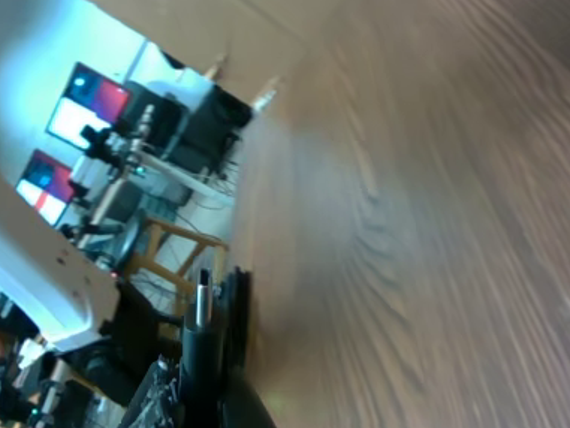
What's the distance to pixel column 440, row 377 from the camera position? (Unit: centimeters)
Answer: 29.5 centimeters.
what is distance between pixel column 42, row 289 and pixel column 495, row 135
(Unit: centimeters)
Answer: 35.5 centimeters.
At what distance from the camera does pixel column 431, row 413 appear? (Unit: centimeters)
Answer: 28.8 centimeters.
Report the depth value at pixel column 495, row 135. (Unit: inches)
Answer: 14.1 inches.
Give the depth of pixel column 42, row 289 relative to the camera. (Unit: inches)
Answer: 14.3 inches.
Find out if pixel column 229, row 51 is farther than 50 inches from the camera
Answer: No.
